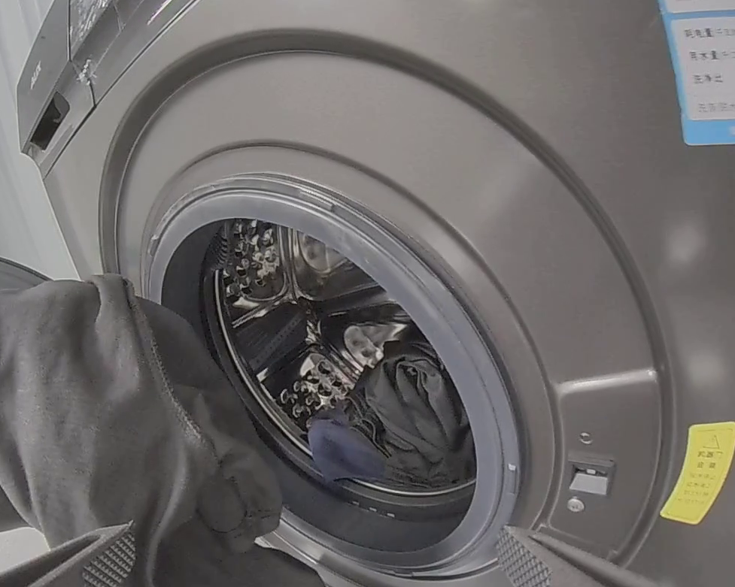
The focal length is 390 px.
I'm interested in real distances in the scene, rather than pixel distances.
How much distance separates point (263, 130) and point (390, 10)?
8.6 cm

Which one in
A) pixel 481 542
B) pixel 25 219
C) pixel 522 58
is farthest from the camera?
pixel 25 219

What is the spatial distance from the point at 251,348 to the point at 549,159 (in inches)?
16.53

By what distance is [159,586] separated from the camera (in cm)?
12.3

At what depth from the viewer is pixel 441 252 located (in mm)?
164

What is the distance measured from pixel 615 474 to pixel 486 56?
0.576 feet

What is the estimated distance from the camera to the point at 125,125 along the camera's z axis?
225 millimetres

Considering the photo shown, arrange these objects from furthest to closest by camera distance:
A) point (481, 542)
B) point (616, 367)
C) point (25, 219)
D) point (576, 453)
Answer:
point (25, 219) > point (481, 542) > point (576, 453) > point (616, 367)

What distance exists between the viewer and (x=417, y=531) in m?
0.290

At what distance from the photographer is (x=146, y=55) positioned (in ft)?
0.607

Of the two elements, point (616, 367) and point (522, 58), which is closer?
point (522, 58)

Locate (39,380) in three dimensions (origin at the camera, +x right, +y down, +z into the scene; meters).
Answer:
(-0.139, 0.035, 0.127)

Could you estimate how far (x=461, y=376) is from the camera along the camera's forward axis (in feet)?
0.578

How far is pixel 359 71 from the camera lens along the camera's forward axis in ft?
0.470

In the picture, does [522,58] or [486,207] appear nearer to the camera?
[522,58]

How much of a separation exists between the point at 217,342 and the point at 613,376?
1.145 feet

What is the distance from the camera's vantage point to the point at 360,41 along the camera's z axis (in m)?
0.136

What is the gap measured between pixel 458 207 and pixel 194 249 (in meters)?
0.206

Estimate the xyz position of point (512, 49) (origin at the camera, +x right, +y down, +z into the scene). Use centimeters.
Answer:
(4.8, -7.8, 11.3)

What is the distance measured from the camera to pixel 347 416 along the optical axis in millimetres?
451

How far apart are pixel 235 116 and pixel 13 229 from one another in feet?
8.944

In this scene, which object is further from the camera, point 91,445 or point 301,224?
point 301,224

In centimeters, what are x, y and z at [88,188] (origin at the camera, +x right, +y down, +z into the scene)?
(-24.0, -9.9, 28.5)
